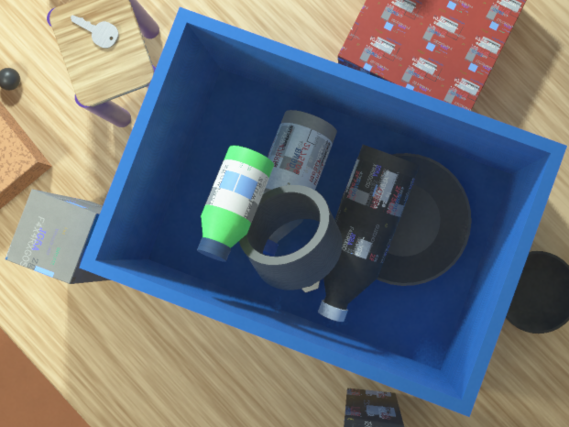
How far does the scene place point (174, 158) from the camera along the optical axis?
1.01 metres

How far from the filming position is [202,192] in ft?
3.52

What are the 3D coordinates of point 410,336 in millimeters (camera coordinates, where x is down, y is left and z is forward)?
(140, -142, 1046)

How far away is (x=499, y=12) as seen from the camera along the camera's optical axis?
100.2 cm

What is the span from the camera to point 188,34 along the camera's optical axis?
0.88 metres

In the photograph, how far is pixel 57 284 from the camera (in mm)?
1084

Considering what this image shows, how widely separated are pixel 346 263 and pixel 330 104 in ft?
0.62

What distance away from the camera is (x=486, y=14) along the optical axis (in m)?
1.00

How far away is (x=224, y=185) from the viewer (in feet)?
2.90

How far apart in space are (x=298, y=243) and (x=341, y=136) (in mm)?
133

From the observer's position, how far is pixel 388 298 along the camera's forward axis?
105.0 centimetres

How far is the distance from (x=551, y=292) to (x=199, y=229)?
40.7 cm

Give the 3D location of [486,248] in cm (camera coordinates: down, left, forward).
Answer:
(4.0, -22.6, 102.9)

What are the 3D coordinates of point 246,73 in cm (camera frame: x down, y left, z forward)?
(-15.8, 4.4, 104.1)

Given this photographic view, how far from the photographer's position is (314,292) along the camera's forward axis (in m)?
1.06

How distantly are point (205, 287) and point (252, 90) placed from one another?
0.24 m
